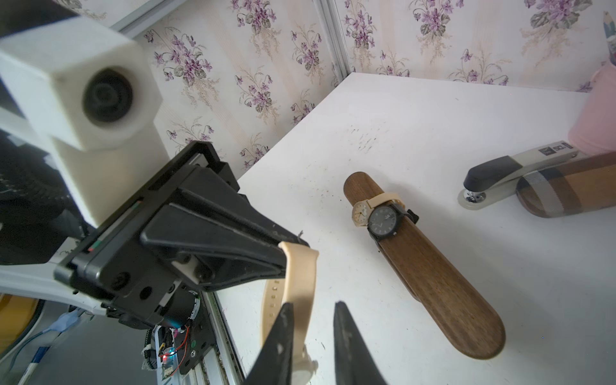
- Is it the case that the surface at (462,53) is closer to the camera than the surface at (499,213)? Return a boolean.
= false
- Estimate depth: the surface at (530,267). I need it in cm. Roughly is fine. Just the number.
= 27
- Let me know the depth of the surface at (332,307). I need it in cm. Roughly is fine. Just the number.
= 34
